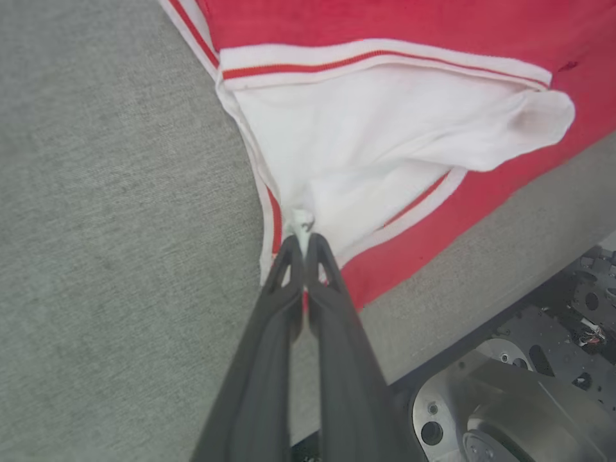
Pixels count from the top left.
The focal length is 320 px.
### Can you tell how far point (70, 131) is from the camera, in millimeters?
146 millimeters

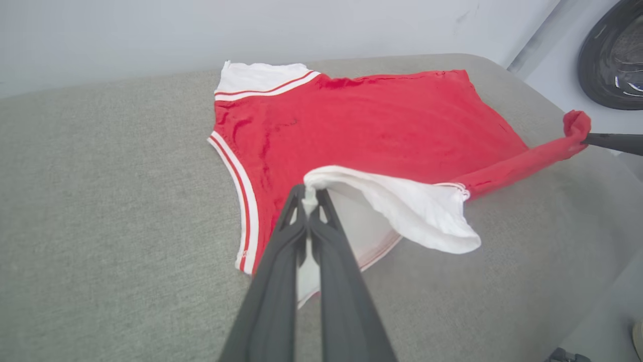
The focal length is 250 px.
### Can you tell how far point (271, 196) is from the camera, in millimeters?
248 millimeters

